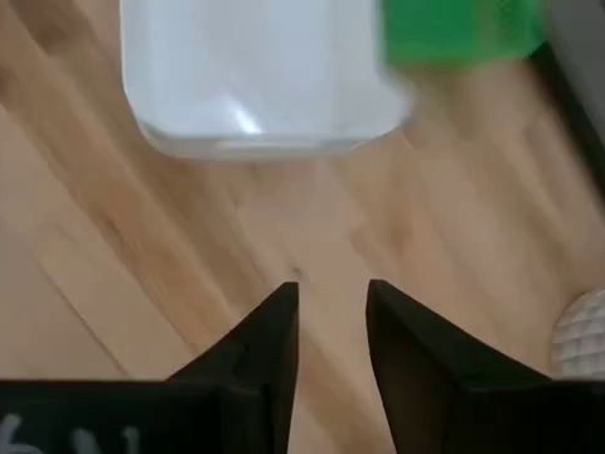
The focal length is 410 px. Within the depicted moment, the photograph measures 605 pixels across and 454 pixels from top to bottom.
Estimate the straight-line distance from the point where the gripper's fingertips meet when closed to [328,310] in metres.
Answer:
0.240

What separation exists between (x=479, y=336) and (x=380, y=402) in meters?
0.117

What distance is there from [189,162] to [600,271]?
0.431 meters

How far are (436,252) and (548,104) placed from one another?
0.655 ft

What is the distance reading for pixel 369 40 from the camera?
358mm

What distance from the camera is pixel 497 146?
39.8cm

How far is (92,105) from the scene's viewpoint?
0.956ft

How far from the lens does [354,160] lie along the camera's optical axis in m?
0.353

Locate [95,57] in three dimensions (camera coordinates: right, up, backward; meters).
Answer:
(-0.151, 0.124, -0.292)

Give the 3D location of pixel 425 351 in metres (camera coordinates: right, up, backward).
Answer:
(0.020, -0.021, -0.068)

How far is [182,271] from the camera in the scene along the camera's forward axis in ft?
1.012

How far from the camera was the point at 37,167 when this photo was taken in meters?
0.280

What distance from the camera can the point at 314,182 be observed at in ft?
1.121

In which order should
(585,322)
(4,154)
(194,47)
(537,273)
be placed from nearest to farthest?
1. (4,154)
2. (194,47)
3. (585,322)
4. (537,273)

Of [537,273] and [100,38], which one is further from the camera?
[537,273]

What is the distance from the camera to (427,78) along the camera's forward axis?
0.376 m

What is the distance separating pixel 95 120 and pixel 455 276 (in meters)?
0.331

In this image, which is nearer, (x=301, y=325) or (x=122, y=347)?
(x=122, y=347)

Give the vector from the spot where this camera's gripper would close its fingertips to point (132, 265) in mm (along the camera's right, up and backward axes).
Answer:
(-134, -9, -189)

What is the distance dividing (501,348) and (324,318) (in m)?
0.186

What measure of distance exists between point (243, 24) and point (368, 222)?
19.2 centimetres

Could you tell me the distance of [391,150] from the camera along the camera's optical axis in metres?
0.364

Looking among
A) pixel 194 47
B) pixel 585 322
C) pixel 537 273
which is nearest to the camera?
pixel 194 47

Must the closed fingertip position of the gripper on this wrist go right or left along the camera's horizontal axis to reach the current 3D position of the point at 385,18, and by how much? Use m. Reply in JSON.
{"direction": "right", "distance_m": 0.061}

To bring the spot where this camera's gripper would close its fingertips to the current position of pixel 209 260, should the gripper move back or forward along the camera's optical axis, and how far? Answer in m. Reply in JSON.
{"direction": "forward", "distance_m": 0.206}

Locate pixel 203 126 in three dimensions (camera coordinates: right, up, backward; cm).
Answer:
(-7.7, 7.8, -31.4)

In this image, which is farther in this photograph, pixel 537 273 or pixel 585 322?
pixel 537 273
